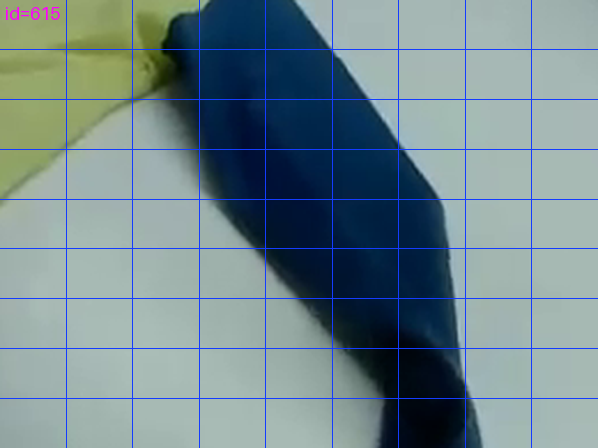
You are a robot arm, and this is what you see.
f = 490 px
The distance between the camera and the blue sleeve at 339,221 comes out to 21 centimetres.
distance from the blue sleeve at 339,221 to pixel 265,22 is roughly 19 centimetres
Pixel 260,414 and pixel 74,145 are 16 centimetres apart.
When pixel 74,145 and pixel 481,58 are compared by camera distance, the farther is pixel 481,58.
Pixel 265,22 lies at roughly 32 centimetres from the camera.
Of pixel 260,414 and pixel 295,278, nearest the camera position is pixel 260,414.
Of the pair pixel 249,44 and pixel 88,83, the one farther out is pixel 249,44.
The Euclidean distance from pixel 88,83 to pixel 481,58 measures 30 centimetres.
